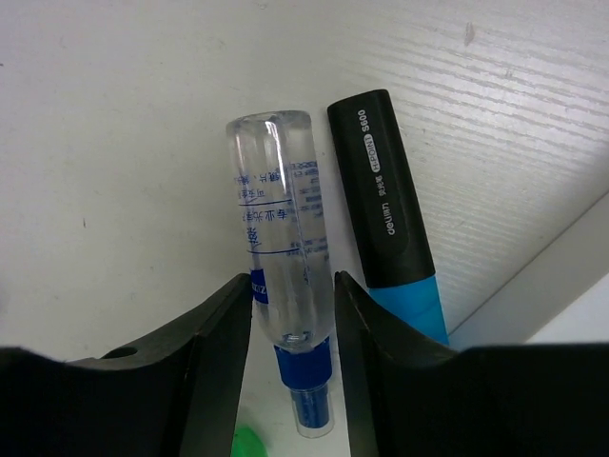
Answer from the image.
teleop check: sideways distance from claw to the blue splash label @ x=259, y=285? It's 0.012m left.
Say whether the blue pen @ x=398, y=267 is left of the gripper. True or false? false
